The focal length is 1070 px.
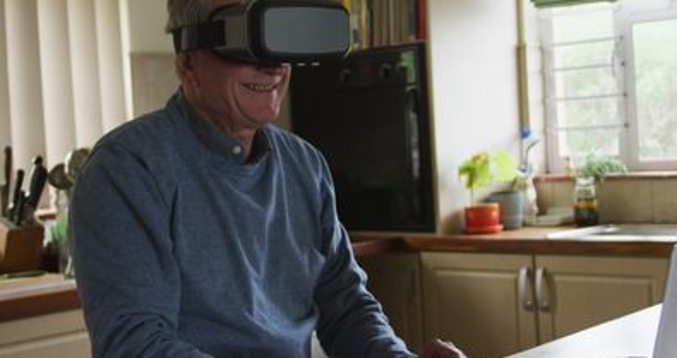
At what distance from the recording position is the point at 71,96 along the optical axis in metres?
3.72

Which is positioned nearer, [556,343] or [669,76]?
[556,343]

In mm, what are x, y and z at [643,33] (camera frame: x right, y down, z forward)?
(1175, -562, 4077)

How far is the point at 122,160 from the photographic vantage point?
166cm

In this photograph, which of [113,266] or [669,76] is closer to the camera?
[113,266]

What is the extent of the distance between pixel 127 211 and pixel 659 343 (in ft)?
2.69

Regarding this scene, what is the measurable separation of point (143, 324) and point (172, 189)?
0.24 meters

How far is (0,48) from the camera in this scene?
11.7 feet

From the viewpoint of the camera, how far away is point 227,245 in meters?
1.73

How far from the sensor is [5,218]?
3.44m

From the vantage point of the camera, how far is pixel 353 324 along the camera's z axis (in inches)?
75.1

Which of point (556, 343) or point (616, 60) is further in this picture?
point (616, 60)

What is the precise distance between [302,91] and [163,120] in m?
2.55

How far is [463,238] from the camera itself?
3.69 m

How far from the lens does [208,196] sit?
1737 mm

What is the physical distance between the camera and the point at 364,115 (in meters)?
4.06

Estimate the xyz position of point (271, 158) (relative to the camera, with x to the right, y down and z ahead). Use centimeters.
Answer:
(-12, -4, 187)

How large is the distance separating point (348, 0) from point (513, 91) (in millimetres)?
743

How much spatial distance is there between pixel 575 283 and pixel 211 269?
1.98 metres

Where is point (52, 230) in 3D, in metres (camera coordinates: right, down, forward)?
(-0.90, 0.16, 3.46)

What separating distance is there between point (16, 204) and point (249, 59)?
2035mm
